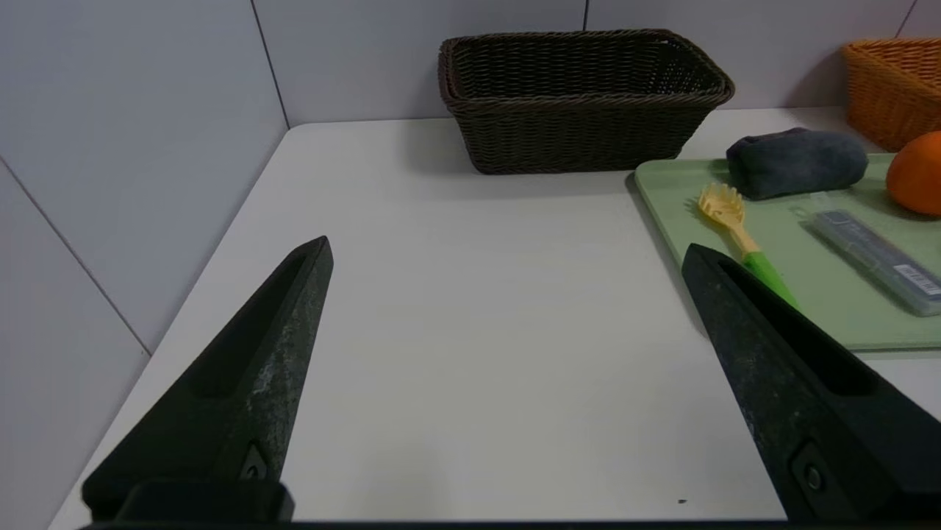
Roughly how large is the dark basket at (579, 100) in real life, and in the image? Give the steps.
Actual size ≈ 26.9 cm
Opposite edges: (446, 105), (731, 97)
Size in the image = √((731 - 446)² + (105 - 97)²) = 285 px
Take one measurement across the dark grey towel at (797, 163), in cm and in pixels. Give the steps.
Actual size ≈ 6.3 cm
Opposite edges: (793, 129), (802, 192)
Size in the image = √((802 - 793)² + (192 - 129)²) = 64 px
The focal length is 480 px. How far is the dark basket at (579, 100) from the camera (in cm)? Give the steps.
Depth = focal length · actual size / size in the image = 480 · 26.9 / 285 = 45.3 cm
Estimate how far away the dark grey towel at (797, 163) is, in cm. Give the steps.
Depth = focal length · actual size / size in the image = 480 · 6.3 / 64 = 47.2 cm
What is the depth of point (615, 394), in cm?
31.4
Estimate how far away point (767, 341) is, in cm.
8.7
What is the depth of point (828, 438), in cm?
7.2
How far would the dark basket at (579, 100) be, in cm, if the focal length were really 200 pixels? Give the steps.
Depth = focal length · actual size / size in the image = 200 · 26.9 / 285 = 18.9 cm
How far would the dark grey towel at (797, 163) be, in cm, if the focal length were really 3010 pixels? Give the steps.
Depth = focal length · actual size / size in the image = 3010 · 6.3 / 64 = 296.3 cm
